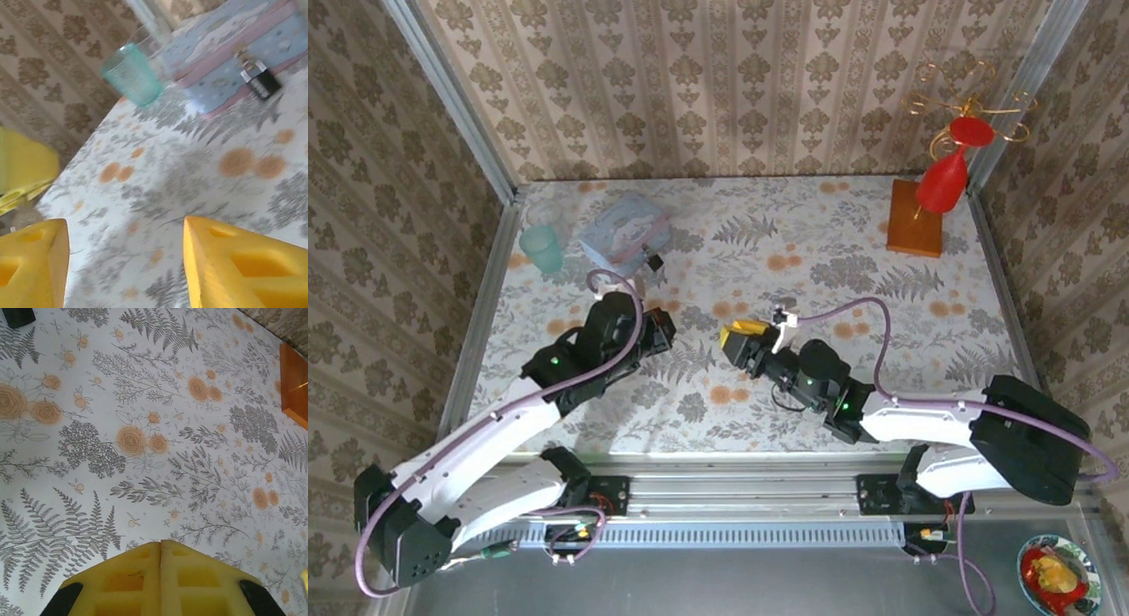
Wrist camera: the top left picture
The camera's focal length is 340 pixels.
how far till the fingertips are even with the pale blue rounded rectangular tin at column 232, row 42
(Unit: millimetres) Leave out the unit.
333
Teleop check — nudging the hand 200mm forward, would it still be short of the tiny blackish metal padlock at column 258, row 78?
yep
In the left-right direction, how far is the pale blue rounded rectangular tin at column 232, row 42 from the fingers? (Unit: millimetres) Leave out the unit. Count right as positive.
+135
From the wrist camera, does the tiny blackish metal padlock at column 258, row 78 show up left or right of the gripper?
right
